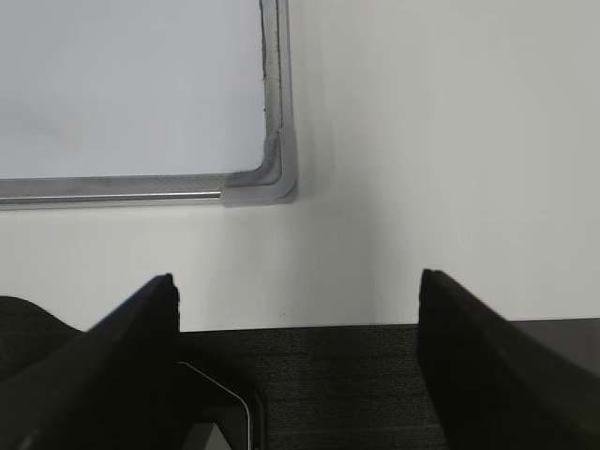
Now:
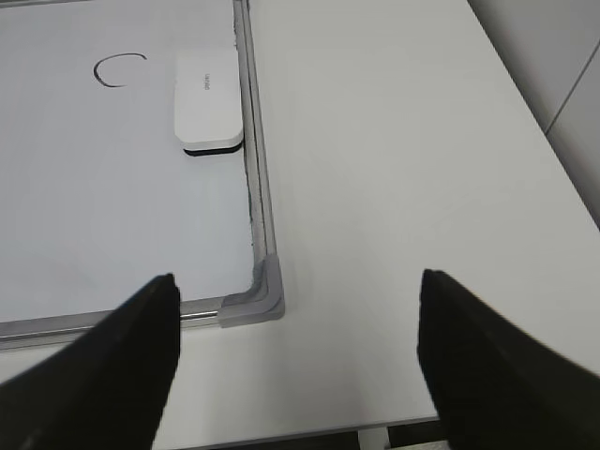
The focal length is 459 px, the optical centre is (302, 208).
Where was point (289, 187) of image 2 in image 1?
[314, 32]
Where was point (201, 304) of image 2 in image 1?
[201, 180]
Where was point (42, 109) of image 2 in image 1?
out of view
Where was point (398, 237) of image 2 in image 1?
[443, 114]
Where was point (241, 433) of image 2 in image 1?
[244, 321]
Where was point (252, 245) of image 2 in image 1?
[264, 109]
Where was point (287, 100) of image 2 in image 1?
out of view
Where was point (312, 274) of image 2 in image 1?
[334, 152]
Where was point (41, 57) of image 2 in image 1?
out of view
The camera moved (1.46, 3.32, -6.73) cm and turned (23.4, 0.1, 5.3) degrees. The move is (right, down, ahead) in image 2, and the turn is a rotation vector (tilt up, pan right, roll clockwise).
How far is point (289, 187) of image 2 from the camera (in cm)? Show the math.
Match in image 1: (314, 32)
Lens distortion: small
Corrected for the turn = (314, 32) rotated by (-23.4, -0.1, -5.3) degrees = (306, 227)
Shift in y = 227 - 187 = 40 px
Pixels from centre = 227 - 208 = 19 px
Depth = (focal length × move down - pixels from centre × move ahead) / shift = (459 × 3.32 - 19 × (-6.73)) / 40 = (1523.88 - (-127.87)) / 40 = 1651.75 / 40 = 41.3 cm
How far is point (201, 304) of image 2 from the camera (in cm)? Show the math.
Match in image 1: (201, 180)
Lens distortion: small
Corrected for the turn = (201, 180) rotated by (-23.4, -0.1, -5.3) degrees = (200, 385)
Shift in y = 385 - 304 = 81 px
Pixels from centre = 385 - 208 = 177 px
Depth = (focal length × move down - pixels from centre × move ahead) / shift = (459 × 3.32 - 177 × (-6.73)) / 81 = (1523.88 - (-1191.21)) / 81 = 2715.09 / 81 = 33.5 cm
